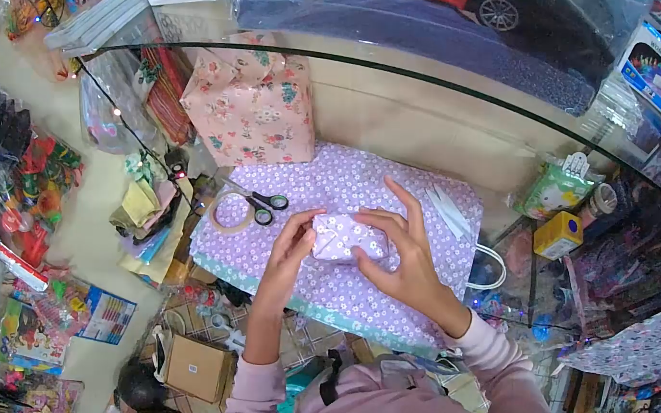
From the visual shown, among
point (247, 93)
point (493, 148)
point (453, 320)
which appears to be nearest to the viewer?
point (453, 320)

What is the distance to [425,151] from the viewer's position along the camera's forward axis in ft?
1.83

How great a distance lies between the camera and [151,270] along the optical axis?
88.6cm

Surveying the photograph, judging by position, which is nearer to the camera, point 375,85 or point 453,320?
point 453,320

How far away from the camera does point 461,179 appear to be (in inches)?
22.40

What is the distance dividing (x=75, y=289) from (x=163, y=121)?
28.17 inches

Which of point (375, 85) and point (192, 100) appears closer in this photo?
point (192, 100)

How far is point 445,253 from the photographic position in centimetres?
50.6

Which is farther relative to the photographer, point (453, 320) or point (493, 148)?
point (493, 148)

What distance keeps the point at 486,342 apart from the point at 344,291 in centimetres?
24.8

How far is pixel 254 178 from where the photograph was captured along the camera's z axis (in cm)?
59.5

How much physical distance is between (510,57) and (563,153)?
392 millimetres

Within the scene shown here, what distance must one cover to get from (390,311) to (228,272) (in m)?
0.29

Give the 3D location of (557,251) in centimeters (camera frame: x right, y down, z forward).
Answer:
(45.5, 9.2, 45.7)

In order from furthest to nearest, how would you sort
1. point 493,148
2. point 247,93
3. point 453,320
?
point 493,148
point 247,93
point 453,320

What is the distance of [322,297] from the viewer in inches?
18.79

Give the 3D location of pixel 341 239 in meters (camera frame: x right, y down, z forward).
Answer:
(0.013, 0.039, 0.348)

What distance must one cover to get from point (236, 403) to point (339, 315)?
0.733ft

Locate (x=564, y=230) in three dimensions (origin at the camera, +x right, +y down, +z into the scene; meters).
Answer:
(0.426, 0.046, 0.409)

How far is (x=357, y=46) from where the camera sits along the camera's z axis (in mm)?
146

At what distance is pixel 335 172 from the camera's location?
0.58m

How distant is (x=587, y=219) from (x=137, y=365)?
173.2 centimetres

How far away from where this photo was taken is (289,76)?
1.380ft
